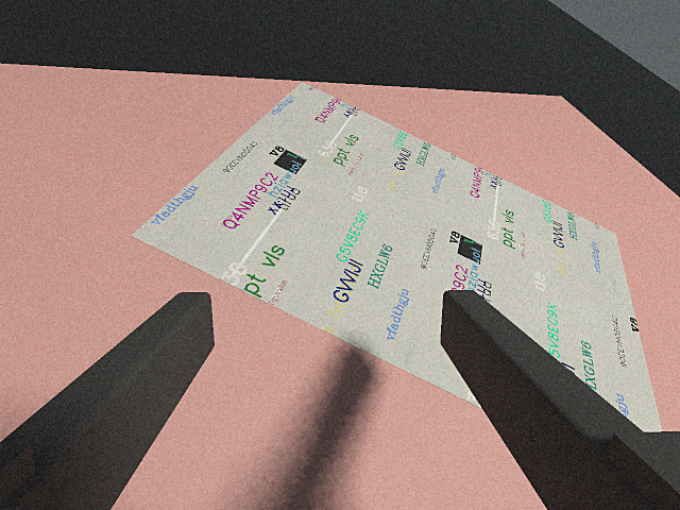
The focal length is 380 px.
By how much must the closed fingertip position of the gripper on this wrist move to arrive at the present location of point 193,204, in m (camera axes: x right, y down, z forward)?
(-0.077, -0.051, 0.071)

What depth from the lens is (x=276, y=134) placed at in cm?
27.3

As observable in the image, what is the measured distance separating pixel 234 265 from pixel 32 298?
8.3 centimetres

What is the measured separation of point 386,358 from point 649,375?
174mm

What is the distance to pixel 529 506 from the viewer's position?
16.4 centimetres

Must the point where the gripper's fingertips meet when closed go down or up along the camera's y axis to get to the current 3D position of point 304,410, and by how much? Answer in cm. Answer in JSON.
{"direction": "down", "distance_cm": 4.2}

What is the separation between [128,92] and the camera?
254 millimetres

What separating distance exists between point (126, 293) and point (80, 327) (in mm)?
22

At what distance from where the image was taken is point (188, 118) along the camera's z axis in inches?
10.07

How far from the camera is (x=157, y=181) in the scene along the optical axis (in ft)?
0.704

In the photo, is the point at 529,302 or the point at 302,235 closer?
the point at 302,235

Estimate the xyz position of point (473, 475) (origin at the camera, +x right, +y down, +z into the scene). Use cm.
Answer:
(5.7, 9.5, 16.5)

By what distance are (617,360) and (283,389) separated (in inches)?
8.07

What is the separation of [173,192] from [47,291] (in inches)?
3.09

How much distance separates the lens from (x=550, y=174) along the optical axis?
35.7 cm

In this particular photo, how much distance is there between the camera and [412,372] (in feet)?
0.613

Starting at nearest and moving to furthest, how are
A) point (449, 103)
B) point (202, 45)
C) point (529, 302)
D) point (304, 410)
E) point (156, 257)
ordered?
1. point (304, 410)
2. point (156, 257)
3. point (529, 302)
4. point (449, 103)
5. point (202, 45)

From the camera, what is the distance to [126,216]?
7.66 inches

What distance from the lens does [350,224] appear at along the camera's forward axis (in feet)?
0.780

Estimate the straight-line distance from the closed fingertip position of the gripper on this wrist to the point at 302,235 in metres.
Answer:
0.089

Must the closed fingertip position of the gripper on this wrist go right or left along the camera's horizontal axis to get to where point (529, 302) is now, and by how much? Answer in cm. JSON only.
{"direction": "right", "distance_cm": 12.4}

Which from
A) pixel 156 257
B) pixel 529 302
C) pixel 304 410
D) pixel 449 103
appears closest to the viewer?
pixel 304 410

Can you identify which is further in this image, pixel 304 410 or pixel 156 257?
pixel 156 257

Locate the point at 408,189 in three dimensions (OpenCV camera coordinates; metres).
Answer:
(0.050, -0.047, 0.278)

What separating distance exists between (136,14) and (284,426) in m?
1.990

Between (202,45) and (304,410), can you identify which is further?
(202,45)

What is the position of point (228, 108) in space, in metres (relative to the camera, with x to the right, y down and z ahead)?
(-0.080, -0.105, 0.275)
